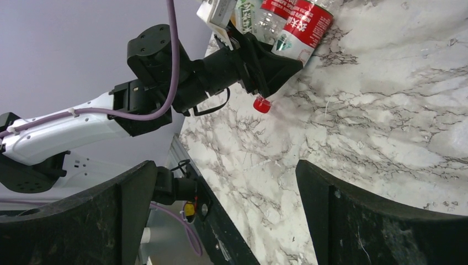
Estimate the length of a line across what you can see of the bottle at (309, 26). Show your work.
Real span: about 6.2 cm
Endpoints: (289, 16), (323, 34)
Span in pixels = sqrt((323 - 289)^2 + (34 - 16)^2) = 38 px
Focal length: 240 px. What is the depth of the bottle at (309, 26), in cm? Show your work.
Distance = focal length * real span / span in pixels = 240 * 6.2 / 38 = 39.2 cm
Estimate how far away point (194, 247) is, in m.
0.643
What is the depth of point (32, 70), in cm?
64.3
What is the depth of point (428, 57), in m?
0.268
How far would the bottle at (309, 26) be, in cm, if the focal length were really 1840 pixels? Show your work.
Distance = focal length * real span / span in pixels = 1840 * 6.2 / 38 = 300.2 cm
